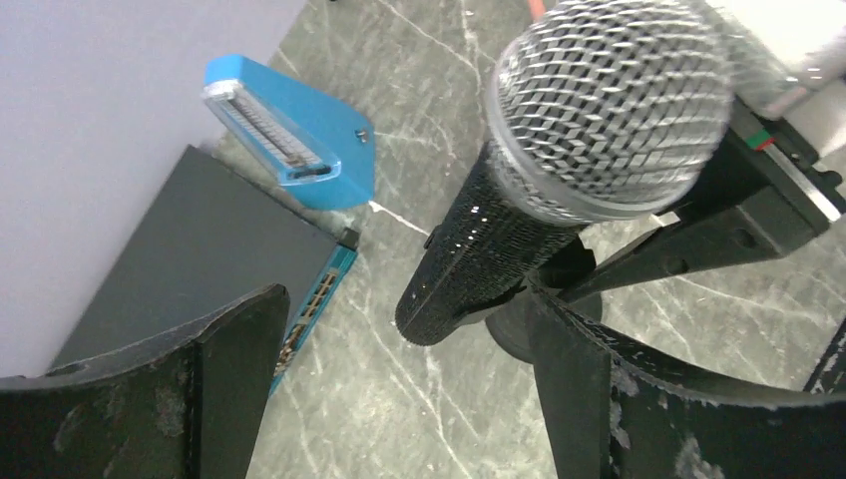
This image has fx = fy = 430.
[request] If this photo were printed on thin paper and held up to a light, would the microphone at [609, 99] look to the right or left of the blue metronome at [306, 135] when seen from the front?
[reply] Right.
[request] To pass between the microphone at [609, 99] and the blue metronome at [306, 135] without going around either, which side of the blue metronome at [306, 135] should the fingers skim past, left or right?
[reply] Right.
